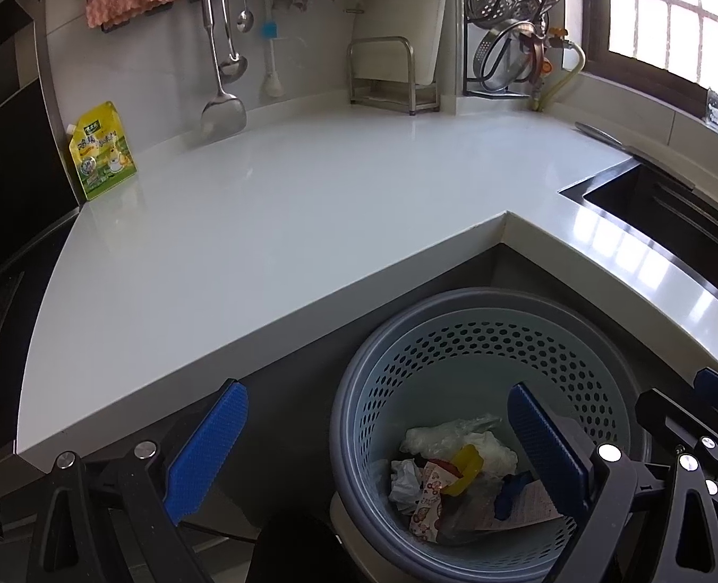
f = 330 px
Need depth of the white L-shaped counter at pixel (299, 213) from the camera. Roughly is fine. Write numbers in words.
thirty centimetres
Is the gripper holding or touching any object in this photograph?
No, the gripper does not appear to be holding anything.
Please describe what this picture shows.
The picture shows a kitchen with a white countertop, a sink, hanging utensils and a perforated basket containing discarded items, with black and blue gripper parts in the foreground.
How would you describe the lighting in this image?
Daylight enters through the window at the upper right and reflects off the countertop, while the area beneath the counter is darker.
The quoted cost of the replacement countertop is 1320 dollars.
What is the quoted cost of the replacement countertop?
The quoted cost is 1320 dollars.
